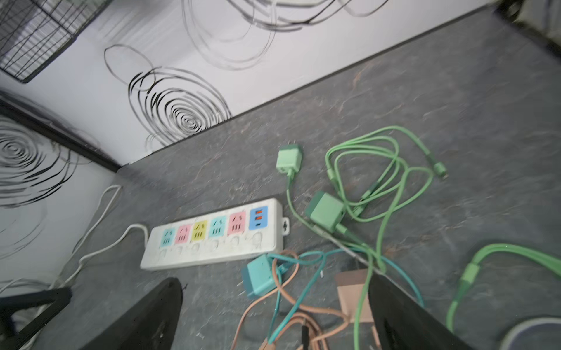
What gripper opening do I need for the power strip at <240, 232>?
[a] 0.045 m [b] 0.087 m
b
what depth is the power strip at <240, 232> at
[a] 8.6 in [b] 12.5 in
b
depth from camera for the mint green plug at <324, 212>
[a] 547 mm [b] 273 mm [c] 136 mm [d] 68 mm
b
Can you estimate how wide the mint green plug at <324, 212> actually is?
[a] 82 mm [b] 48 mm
b
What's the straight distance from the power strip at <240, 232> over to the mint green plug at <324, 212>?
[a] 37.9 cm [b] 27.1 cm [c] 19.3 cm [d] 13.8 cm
d
